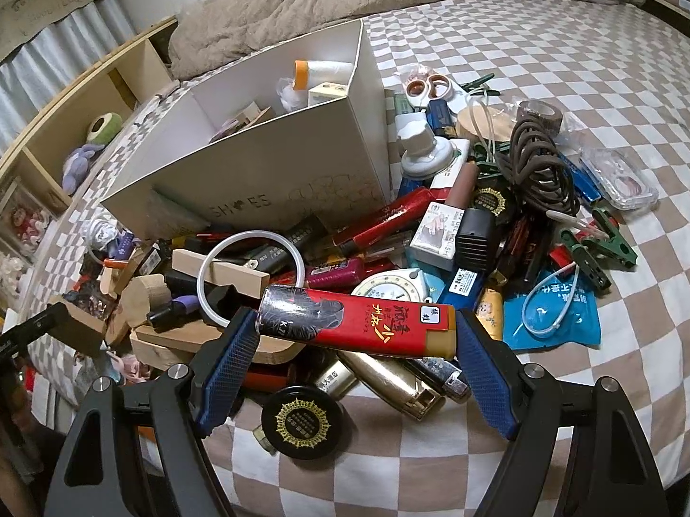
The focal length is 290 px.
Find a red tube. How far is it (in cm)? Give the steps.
Pixel: (358, 320)
Endpoints: (354, 351), (361, 296)
Span in pixels = √((361 - 354)² + (351 - 296)²) = 55 px
Physical span ≈ 2.1 cm
Distance = focal length · physical span / span in pixels = 290 · 2.1 / 55 = 11.1 cm
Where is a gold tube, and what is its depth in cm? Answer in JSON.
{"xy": [392, 379], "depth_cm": 15.9}
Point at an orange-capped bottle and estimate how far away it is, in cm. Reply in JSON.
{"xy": [320, 73], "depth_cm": 34.1}
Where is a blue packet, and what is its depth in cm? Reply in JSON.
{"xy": [551, 309], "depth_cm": 14.3}
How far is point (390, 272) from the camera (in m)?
0.188
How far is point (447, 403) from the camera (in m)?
0.143
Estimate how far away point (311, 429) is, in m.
0.138
